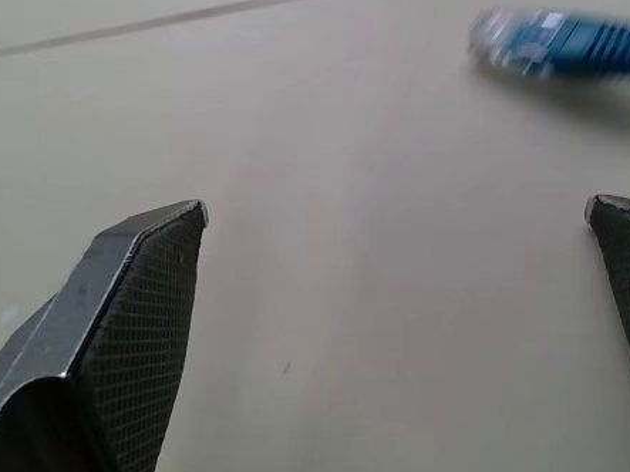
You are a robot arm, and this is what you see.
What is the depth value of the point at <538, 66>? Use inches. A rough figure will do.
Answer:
4 inches
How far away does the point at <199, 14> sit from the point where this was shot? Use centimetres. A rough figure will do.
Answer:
18 centimetres
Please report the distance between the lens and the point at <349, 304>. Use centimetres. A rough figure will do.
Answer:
11 centimetres
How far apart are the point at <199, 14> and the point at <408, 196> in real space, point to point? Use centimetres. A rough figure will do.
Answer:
10 centimetres
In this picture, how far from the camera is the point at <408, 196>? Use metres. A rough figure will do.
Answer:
0.12 metres
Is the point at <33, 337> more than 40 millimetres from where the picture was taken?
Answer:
yes
